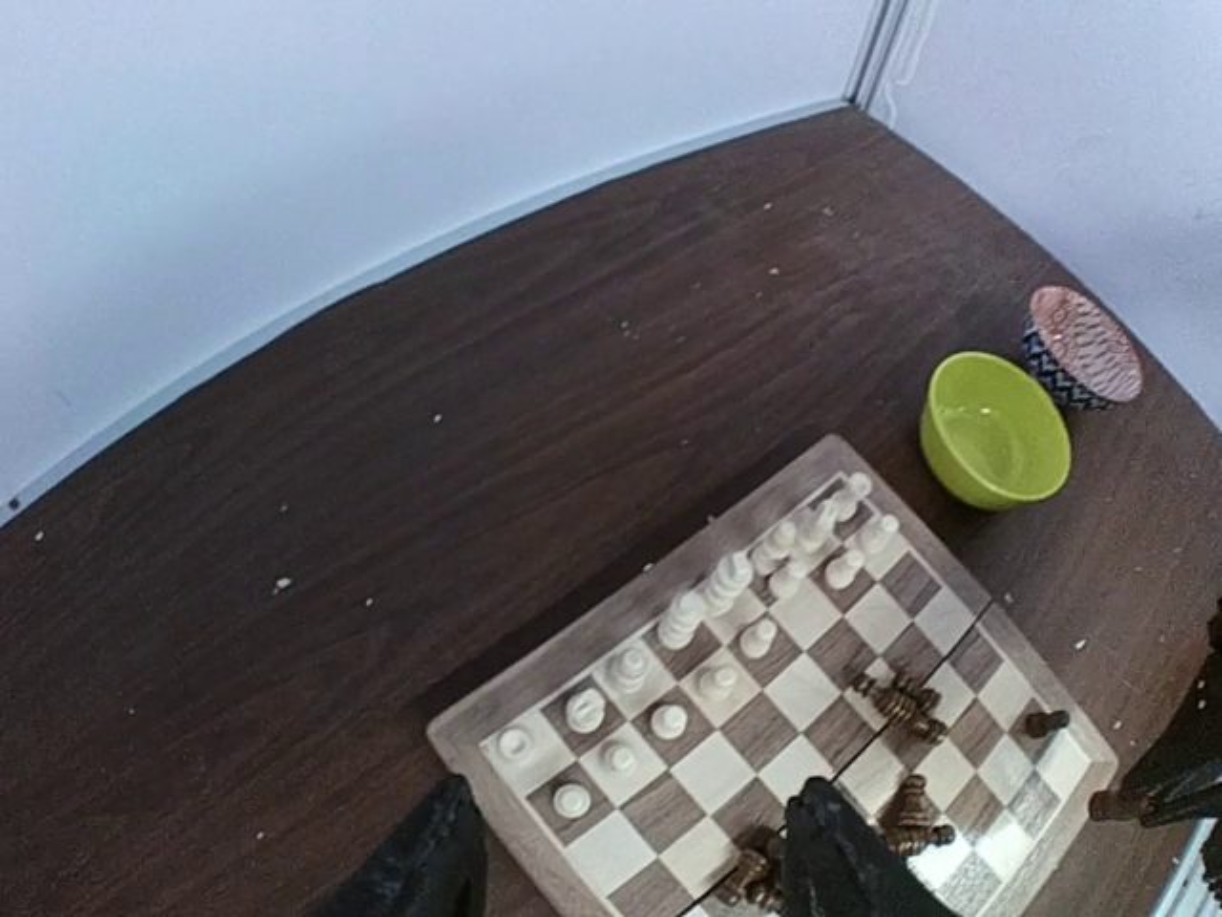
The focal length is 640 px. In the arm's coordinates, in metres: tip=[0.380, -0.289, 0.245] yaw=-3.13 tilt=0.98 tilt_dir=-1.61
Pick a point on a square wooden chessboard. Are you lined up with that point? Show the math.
Square wooden chessboard: pixel (663, 826)
Where the gripper would land if it went straight down: (598, 824)
Offset right in the image ≈ 0.030 m
Offset up in the image ≈ 0.000 m
Image right, in the arm's axes = (cos(yaw), sin(yaw)) = (cos(-3.13), sin(-3.13)) = (-1.000, -0.012)
Image up, in the arm's axes = (-sin(yaw), cos(yaw)) = (0.012, -1.000)
Move = offset right · image right + offset up · image up = 0.030 · (-1.000, -0.012) + 0.000 · (0.012, -1.000) = (-0.030, 0.000) m
Target = tip + move = (0.380, -0.289) + (-0.030, 0.000) = (0.350, -0.289) m
Length of the move = √((-0.030)² + 0.000²) = 0.030 m
Lined up (within 0.02 m)? 0.030 ≥ 0.02, so no
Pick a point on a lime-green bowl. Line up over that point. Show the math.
Lime-green bowl: pixel (995, 438)
Where the gripper would land if it went straight down: (598, 824)
Offset right in the image ≈ 0.274 m
Offset up in the image ≈ 0.237 m
Image right, in the arm's axes = (cos(yaw), sin(yaw)) = (cos(-3.13), sin(-3.13)) = (-1.000, -0.012)
Image up, in the arm's axes = (-sin(yaw), cos(yaw)) = (0.012, -1.000)
Move = offset right · image right + offset up · image up = 0.274 · (-1.000, -0.012) + 0.237 · (0.012, -1.000) = (-0.271, -0.240) m
Target = tip + move = (0.380, -0.289) + (-0.271, -0.240) = (0.109, -0.529) m
Length of the move = √((-0.271)² + (-0.240)²) = 0.362 m
Lined up before moving (within 0.02 m)? 0.362 ≥ 0.02, so no
